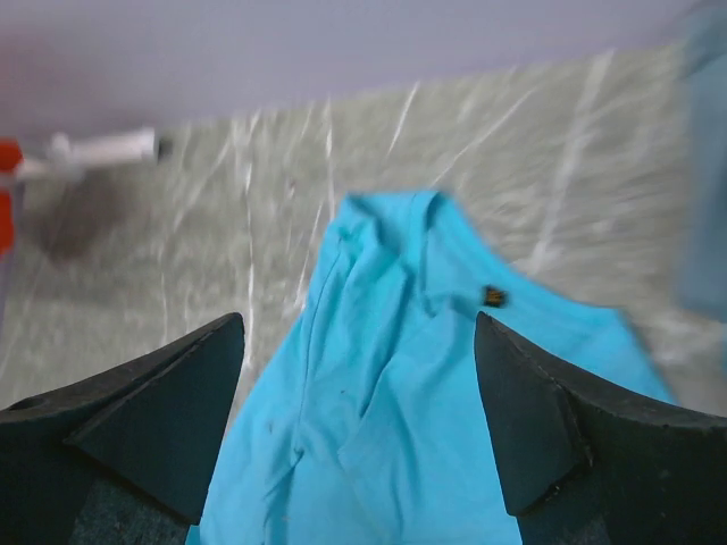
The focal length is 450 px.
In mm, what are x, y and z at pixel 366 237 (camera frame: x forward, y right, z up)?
(368, -5, 26)

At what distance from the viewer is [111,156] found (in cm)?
52.4

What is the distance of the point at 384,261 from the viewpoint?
1.194 feet

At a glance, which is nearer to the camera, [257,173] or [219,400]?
[219,400]

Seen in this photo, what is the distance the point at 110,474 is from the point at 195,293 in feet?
1.377

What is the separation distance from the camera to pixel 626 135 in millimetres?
305

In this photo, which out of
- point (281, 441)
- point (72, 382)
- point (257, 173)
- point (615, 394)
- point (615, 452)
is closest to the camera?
point (615, 452)

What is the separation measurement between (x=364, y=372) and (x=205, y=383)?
0.862 ft

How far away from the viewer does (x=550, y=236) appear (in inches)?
12.58

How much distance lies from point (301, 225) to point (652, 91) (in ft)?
0.965

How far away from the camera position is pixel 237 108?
18.71 inches

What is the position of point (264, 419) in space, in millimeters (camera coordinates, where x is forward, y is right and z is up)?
(408, -99, -137)

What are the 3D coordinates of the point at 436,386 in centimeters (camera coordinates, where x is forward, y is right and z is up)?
(34.1, 4.9, -8.9)

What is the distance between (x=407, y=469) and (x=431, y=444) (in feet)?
0.092

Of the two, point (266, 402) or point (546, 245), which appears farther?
point (266, 402)

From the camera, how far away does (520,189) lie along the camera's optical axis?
1.092 ft

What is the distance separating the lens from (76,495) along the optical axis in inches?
2.64

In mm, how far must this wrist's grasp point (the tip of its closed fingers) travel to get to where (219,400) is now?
48

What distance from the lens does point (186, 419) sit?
0.341ft

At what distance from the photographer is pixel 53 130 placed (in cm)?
64.2

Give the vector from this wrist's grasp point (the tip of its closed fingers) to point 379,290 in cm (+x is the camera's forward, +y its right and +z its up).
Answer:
(22.2, 1.1, 0.2)

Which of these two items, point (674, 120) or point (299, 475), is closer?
point (674, 120)

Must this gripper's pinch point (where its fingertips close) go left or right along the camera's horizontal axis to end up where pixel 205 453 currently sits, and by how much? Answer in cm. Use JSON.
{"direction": "left", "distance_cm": 3.8}

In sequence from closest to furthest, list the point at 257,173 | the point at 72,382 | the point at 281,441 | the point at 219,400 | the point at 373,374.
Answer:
1. the point at 219,400
2. the point at 373,374
3. the point at 281,441
4. the point at 257,173
5. the point at 72,382

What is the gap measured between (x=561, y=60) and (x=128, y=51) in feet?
1.247

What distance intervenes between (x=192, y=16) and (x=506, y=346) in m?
0.370

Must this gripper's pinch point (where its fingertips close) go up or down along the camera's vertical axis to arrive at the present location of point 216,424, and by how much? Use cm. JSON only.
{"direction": "down", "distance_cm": 2.4}
